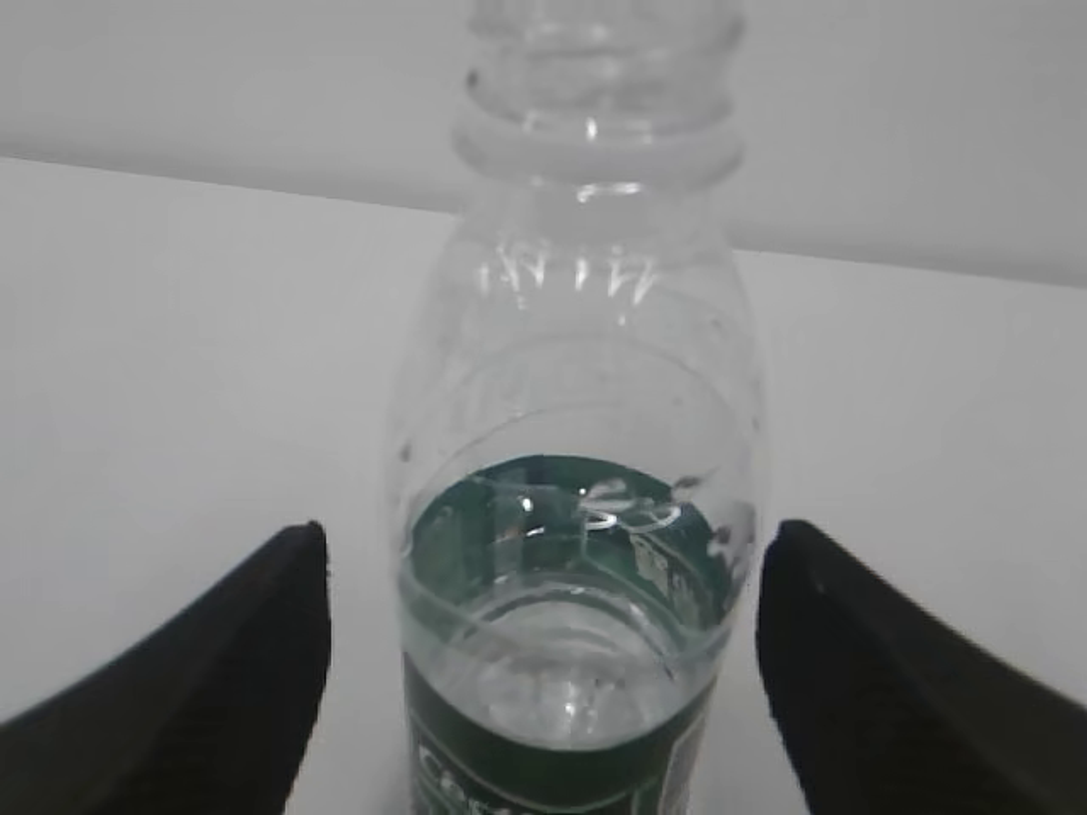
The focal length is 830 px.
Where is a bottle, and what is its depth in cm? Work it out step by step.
Pixel: (574, 437)
Opposite edges: (393, 407), (761, 407)
Apparent size = 761 − 393 = 368 px
True size ≈ 13.5 cm
Depth = focal length × true size / apparent size = 830 × 13.5 / 368 = 30.4 cm
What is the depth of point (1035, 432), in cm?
30.1
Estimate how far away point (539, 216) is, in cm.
43.2
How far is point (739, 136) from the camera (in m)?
0.401
